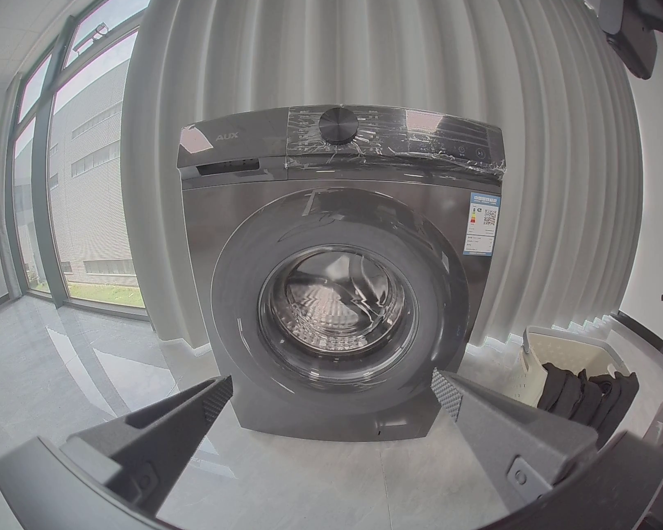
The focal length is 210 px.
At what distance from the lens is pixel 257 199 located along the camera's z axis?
13.18 inches

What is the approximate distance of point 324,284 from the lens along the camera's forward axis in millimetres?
445

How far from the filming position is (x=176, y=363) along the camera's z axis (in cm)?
80.7

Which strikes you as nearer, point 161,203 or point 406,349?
point 406,349

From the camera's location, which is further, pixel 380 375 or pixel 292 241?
pixel 380 375

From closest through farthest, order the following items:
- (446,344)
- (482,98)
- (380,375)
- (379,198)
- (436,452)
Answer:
1. (379,198)
2. (446,344)
3. (380,375)
4. (436,452)
5. (482,98)

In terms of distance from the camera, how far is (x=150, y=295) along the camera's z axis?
84.4 cm

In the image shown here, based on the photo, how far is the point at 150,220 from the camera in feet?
2.486

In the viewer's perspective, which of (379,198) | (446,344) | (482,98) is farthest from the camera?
(482,98)

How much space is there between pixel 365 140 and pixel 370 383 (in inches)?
17.98

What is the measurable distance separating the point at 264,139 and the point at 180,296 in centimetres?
82.7

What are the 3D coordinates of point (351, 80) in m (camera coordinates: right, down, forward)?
(0.078, -0.698, 0.651)

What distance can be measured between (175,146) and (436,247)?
0.960 meters

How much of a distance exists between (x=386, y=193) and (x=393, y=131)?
0.323ft

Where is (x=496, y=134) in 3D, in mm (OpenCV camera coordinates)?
(290, -229, 281)

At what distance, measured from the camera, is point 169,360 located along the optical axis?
81.4cm

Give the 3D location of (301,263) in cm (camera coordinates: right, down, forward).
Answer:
(-5.7, -0.2, 40.6)

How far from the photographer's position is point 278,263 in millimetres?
350

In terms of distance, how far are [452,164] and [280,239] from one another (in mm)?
300

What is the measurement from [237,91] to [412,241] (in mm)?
816

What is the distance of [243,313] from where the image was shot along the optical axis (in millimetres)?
375

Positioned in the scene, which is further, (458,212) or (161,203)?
(161,203)

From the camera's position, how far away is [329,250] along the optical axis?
34.5cm
